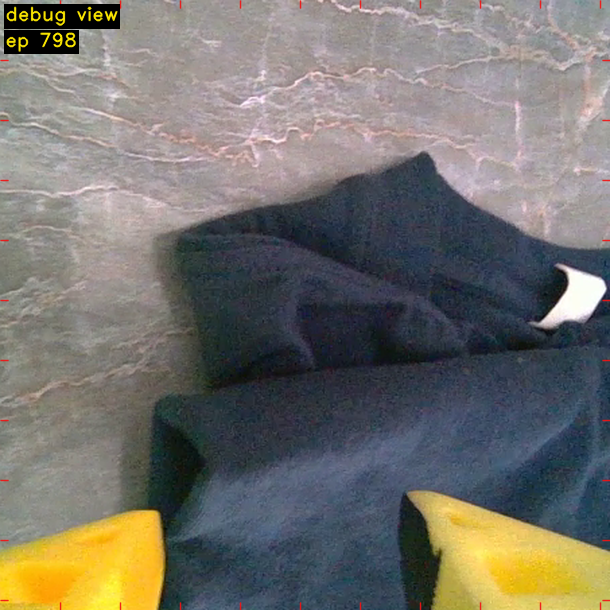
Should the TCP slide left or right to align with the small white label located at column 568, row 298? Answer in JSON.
{"value": "right"}
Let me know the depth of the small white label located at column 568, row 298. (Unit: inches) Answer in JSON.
{"value_in": 7.6}
